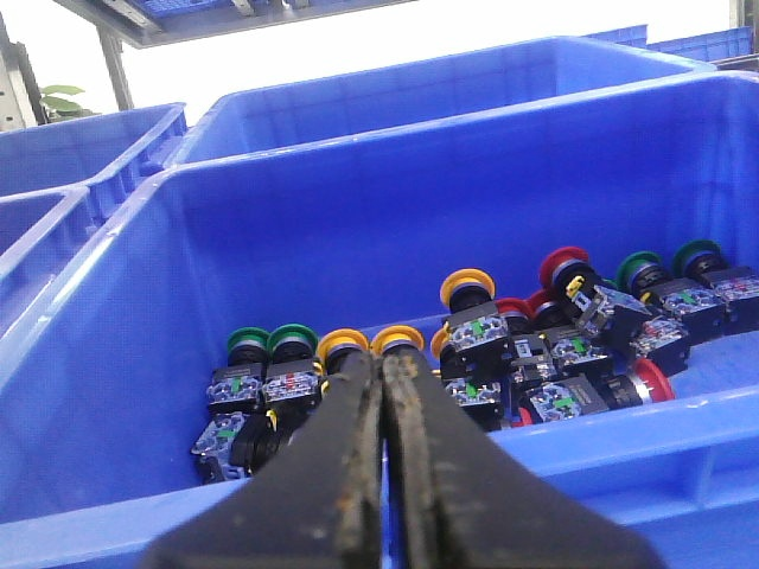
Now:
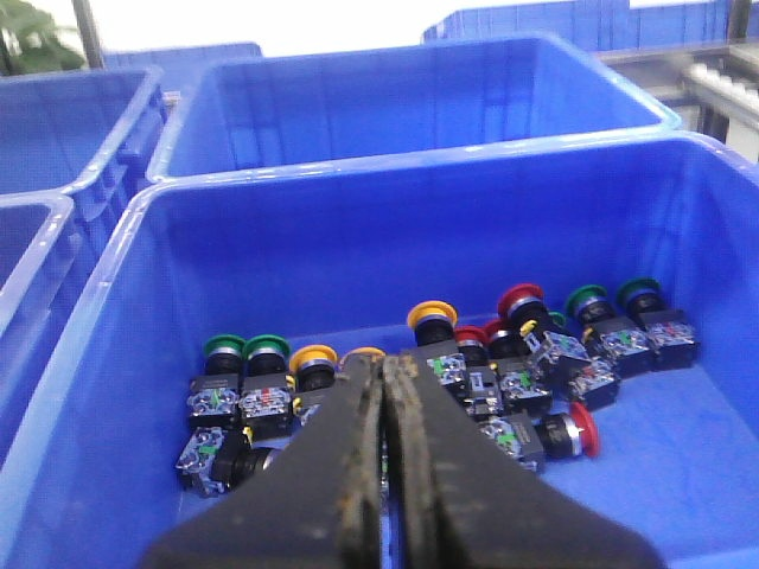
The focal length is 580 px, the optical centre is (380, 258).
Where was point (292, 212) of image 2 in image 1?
[310, 188]
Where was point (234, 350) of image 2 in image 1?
[258, 343]
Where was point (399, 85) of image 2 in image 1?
[419, 101]
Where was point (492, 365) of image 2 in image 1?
[540, 335]
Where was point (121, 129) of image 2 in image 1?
[144, 141]
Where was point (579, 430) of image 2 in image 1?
[649, 389]
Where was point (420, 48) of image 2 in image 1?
[437, 59]
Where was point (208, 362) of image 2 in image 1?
[230, 356]
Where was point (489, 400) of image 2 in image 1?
[539, 366]
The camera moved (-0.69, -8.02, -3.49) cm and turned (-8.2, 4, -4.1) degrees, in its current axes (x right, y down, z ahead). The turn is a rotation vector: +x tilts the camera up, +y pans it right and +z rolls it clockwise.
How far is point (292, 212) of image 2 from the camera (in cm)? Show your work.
Same point in image 1: (310, 188)
Lens distortion: small
With the camera's turn undone = (310, 188) rotated by (8.2, -4, 4.1) degrees = (274, 94)
Parallax in y = 94 − 212 = -118 px
Pixels from centre = 94 − 258 = -164 px
Depth = (focal length × move down − pixels from centre × move ahead) / parallax = (580 × (-8.02) − (-164) × (-3.49)) / (-118) = (-4651.6 − 572.36) / (-118) = -5223.96 / (-118) = 44.3 cm
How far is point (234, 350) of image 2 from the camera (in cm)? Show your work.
Same point in image 1: (258, 343)
Lens distortion: small
With the camera's turn undone = (258, 343) rotated by (8.2, -4, 4.1) degrees = (214, 250)
Parallax in y = 250 − 350 = -100 px
Pixels from centre = 250 − 258 = -8 px
Depth = (focal length × move down − pixels from centre × move ahead) / parallax = (580 × (-8.02) − (-8) × (-3.49)) / (-100) = (-4651.6 − 27.92) / (-100) = -4679.52 / (-100) = 46.8 cm
